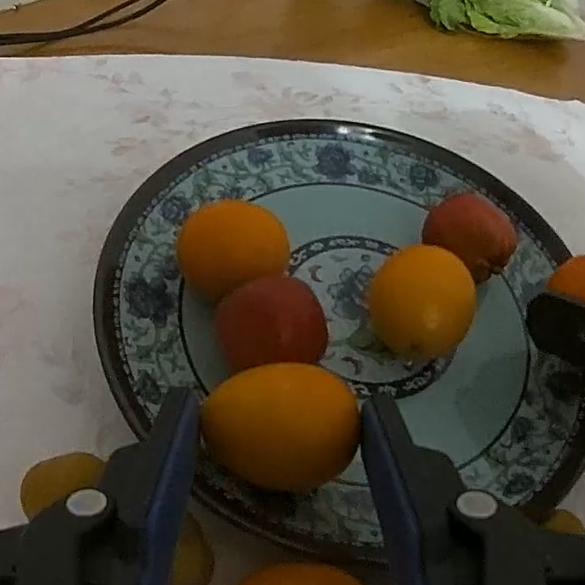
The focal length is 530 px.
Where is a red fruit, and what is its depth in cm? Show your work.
Location: (271, 319)
Edges: (215, 328), (324, 316)
Apparent size = sqrt((324 - 215)**2 + (328 - 316)**2) = 110 px
Physical size ~ 3.0 cm
Distance from the camera = focal length * physical size / apparent size = 530 * 3.0 / 110 = 14.5 cm
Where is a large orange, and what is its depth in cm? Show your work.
Location: (233, 242)
Edges: (179, 266), (281, 223)
Apparent size = sqrt((281 - 179)**2 + (266 - 223)**2) = 111 px
Physical size ~ 3.4 cm
Distance from the camera = focal length * physical size / apparent size = 530 * 3.4 / 111 = 16.2 cm
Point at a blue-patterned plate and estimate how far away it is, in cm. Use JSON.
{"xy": [517, 416], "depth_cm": 15.3}
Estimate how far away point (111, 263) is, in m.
0.157
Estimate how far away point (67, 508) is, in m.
0.072
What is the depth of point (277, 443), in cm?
11.3
